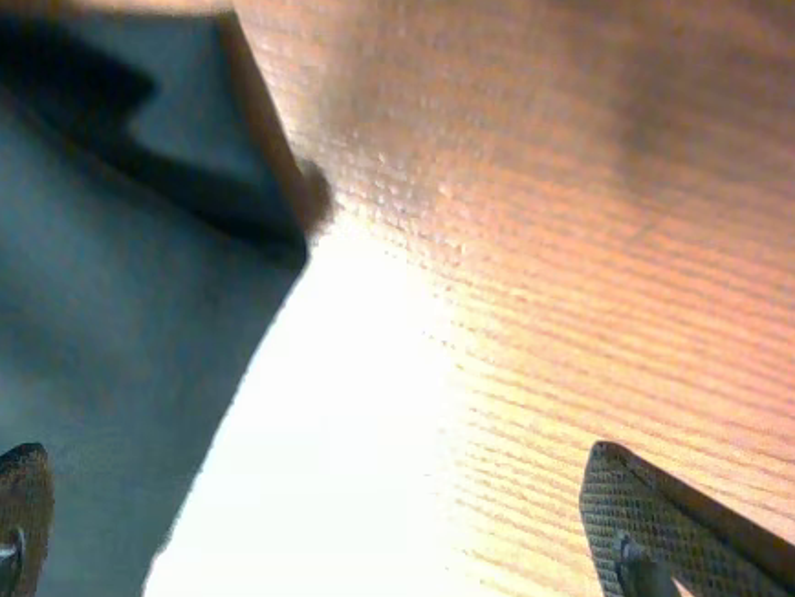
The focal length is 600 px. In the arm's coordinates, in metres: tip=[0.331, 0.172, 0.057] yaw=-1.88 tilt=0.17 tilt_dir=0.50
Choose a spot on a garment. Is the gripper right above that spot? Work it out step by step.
Garment: at (19, 248)
Where the gripper would land: (346, 325)
Offset right in the image: about -0.089 m
Offset up in the image: about 0.020 m
Image right, in the arm's axes = (cos(yaw), sin(yaw)) = (cos(-1.88), sin(-1.88)) = (-0.304, -0.953)
Image up, in the arm's axes = (-sin(yaw), cos(yaw)) = (0.953, -0.304)
Move = offset right * image right + offset up * image up = -0.089 * (-0.304, -0.953) + 0.020 * (0.953, -0.304) = (0.046, 0.079) m
Goal = tip + move = (0.331, 0.172) + (0.046, 0.079) = (0.377, 0.251) m
Distance to move = sqrt(0.046^2 + 0.079^2) = 0.091 m
Lined up (within 0.02 m)? 0.091 >= 0.02, so no
